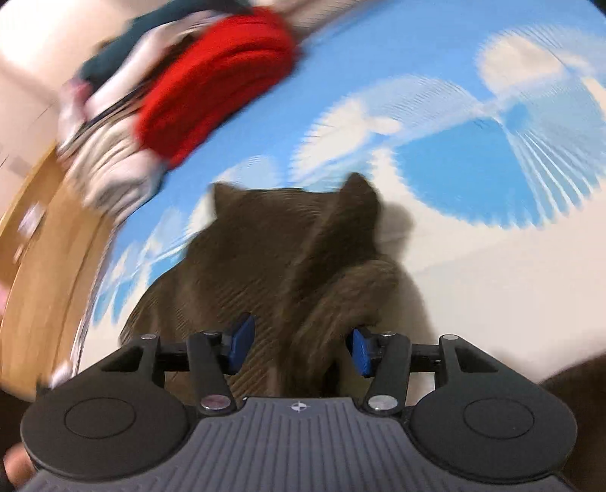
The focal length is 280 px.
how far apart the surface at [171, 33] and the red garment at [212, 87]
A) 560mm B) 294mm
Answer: B
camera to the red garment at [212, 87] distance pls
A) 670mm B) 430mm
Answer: A
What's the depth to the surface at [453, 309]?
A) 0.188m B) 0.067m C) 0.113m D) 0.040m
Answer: A
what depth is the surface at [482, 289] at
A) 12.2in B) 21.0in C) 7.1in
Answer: C
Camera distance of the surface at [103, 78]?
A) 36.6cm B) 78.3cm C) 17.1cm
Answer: B
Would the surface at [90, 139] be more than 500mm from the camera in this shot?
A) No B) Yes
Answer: B
